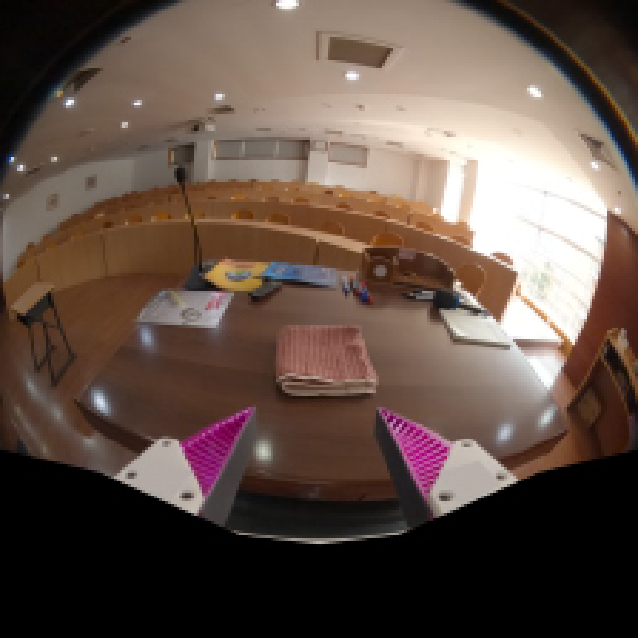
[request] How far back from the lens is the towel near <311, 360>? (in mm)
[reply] Roughly 493mm.
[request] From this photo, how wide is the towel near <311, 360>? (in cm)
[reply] About 18.6cm across.
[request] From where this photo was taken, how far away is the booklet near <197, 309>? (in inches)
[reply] That's 26.3in.
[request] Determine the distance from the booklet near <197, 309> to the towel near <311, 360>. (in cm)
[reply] Roughly 39.7cm in a straight line.
